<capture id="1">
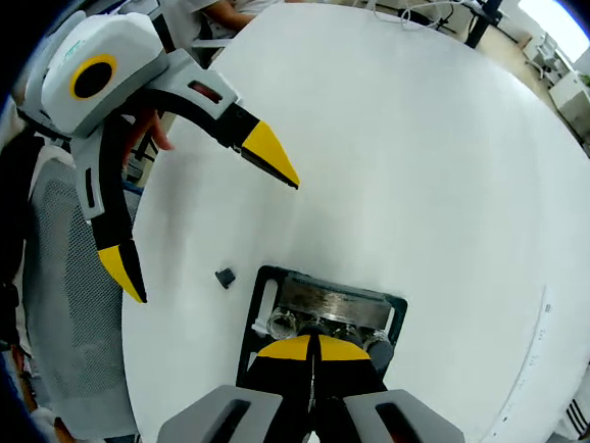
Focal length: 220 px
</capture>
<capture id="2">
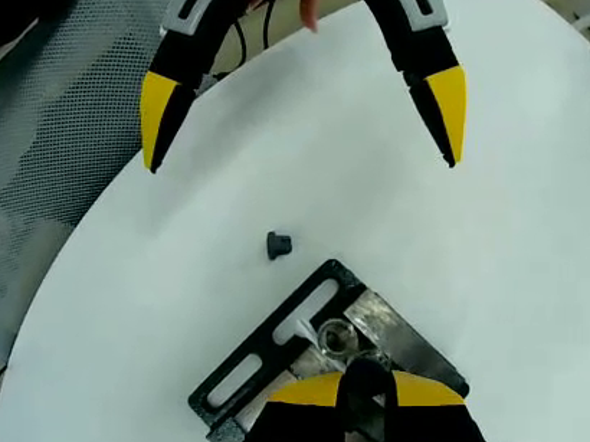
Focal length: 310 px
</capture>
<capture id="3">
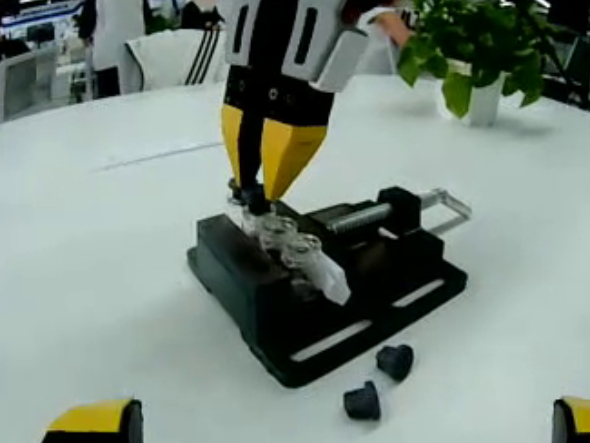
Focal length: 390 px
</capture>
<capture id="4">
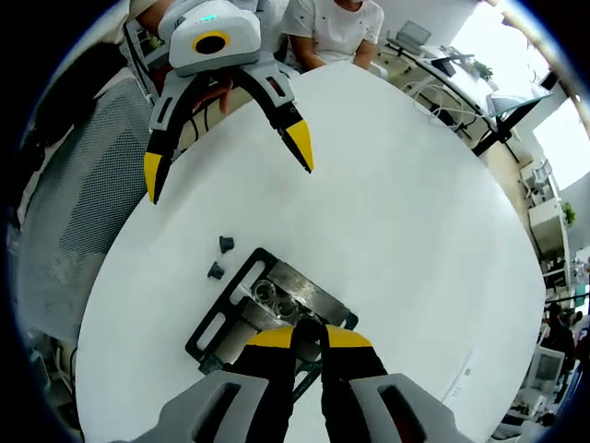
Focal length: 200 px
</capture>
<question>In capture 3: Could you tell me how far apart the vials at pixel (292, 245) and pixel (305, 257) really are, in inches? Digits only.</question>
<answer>0.4</answer>
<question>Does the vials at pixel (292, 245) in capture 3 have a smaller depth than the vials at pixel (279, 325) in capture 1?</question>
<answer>No</answer>
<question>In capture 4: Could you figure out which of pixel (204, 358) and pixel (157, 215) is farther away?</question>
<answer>pixel (157, 215)</answer>
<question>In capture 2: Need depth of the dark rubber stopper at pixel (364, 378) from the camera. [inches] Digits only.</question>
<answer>4.5</answer>
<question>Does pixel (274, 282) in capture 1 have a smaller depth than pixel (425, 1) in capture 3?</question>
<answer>Yes</answer>
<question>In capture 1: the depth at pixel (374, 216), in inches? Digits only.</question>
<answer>7.3</answer>
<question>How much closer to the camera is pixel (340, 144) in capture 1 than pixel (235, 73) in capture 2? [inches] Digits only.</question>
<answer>1.9</answer>
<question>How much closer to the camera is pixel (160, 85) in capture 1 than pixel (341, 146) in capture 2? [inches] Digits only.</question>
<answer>4.9</answer>
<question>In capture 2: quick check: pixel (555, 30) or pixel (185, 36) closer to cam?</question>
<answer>pixel (185, 36)</answer>
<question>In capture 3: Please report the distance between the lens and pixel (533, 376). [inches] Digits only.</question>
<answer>6.7</answer>
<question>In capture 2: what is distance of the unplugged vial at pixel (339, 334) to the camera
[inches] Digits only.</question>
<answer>5.7</answer>
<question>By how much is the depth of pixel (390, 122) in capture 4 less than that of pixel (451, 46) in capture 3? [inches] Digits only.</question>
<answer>14.3</answer>
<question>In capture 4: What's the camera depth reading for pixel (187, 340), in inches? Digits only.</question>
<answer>6.6</answer>
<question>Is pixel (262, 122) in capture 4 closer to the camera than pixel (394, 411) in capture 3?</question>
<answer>No</answer>
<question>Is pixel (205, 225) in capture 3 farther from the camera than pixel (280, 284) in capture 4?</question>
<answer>Yes</answer>
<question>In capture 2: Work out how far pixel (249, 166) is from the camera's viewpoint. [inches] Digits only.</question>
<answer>8.8</answer>
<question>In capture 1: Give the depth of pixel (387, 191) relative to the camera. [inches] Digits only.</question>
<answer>7.4</answer>
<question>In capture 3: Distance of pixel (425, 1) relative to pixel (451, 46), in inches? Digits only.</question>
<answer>4.9</answer>
